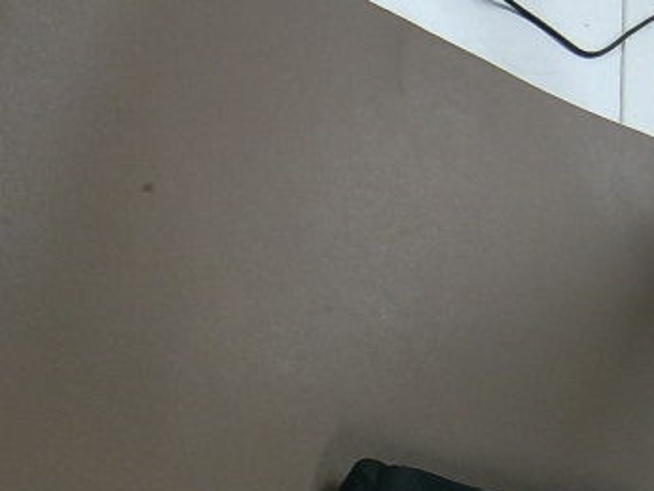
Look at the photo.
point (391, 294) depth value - 31.1 centimeters.
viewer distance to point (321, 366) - 28.7 centimeters.
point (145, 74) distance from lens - 29.7 centimeters.
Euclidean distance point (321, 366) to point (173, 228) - 6.5 centimeters.
